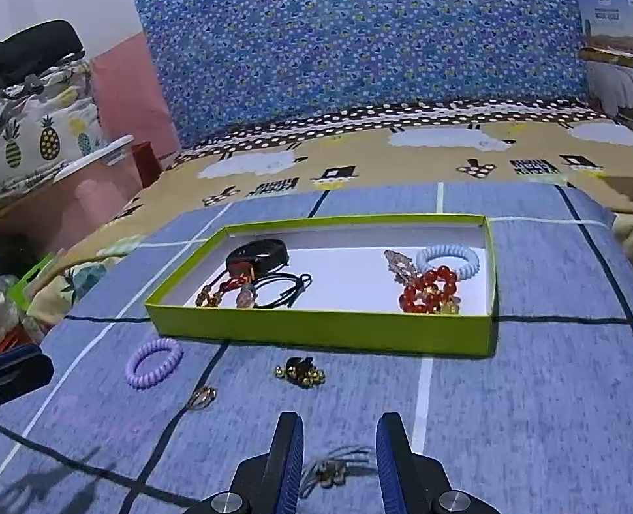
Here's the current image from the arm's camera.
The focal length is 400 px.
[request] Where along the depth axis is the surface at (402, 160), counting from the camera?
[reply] 88.9 centimeters
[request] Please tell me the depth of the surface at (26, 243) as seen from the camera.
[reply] 108.1 centimeters
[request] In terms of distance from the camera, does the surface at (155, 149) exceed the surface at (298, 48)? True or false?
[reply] true
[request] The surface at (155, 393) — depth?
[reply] 27.3 centimeters
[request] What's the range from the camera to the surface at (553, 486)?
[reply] 14.7 centimeters
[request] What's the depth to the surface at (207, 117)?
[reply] 158.7 centimeters
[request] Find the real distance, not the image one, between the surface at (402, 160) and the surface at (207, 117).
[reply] 102.4 centimeters
